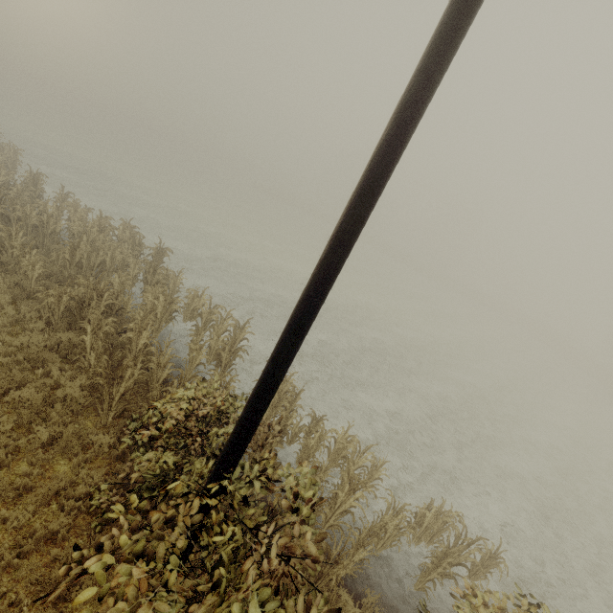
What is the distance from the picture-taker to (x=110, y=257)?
40.0ft

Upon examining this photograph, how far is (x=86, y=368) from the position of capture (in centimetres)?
810

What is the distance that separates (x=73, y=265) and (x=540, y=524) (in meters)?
19.6

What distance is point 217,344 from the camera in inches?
419

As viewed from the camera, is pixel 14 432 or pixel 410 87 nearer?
pixel 410 87

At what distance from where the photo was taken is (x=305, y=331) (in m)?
3.24

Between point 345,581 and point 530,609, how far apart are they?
3.48 m

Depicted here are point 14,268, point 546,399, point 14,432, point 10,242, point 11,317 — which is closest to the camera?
point 14,432

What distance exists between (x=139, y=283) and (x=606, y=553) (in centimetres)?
2147

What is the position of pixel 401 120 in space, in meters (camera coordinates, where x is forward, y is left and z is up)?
(2.52, -0.78, 1.53)

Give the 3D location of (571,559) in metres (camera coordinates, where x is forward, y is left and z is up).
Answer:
(10.32, -8.92, -8.53)

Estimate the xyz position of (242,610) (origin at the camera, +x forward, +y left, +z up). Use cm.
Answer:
(285, 59, -283)

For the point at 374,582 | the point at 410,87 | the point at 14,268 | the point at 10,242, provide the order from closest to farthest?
the point at 410,87
the point at 374,582
the point at 10,242
the point at 14,268

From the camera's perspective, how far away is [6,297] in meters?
9.23

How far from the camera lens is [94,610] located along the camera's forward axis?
15.8 feet

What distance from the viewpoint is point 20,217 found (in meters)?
12.5

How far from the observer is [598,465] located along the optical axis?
17859 millimetres

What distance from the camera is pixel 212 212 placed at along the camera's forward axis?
1299 inches

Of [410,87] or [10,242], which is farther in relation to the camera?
[10,242]

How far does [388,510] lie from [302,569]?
430cm

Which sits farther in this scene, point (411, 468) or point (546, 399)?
point (546, 399)
